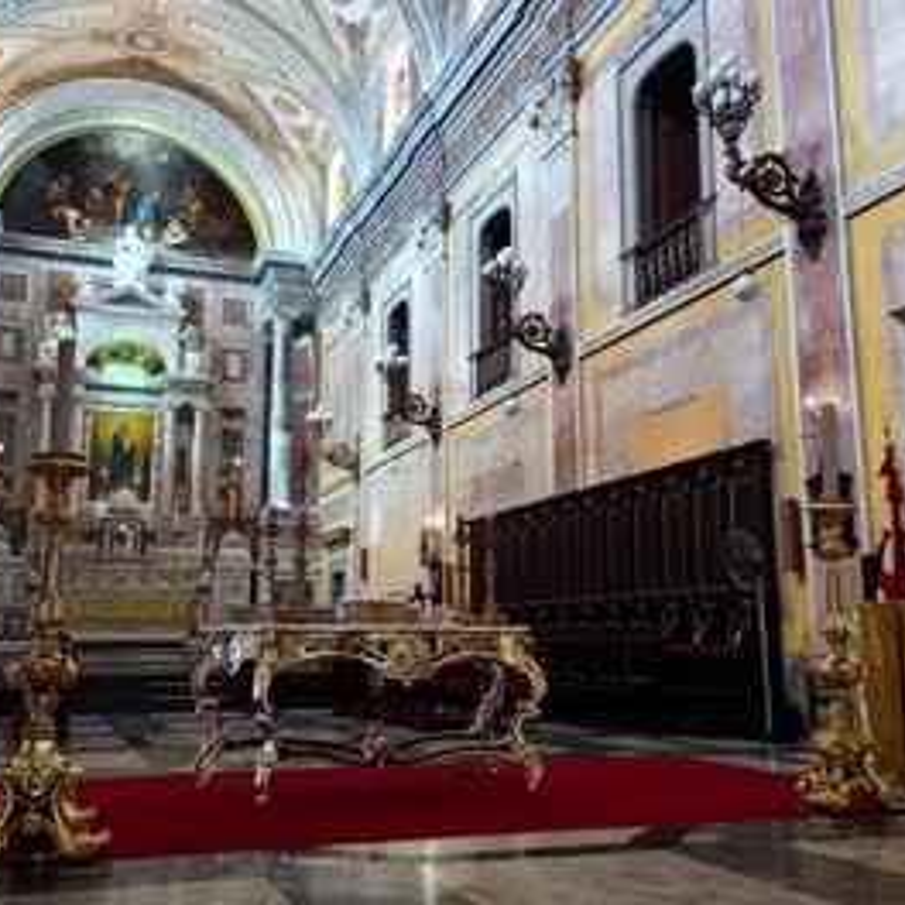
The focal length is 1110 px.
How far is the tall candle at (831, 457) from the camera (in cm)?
408.6
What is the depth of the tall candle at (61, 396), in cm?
303.4
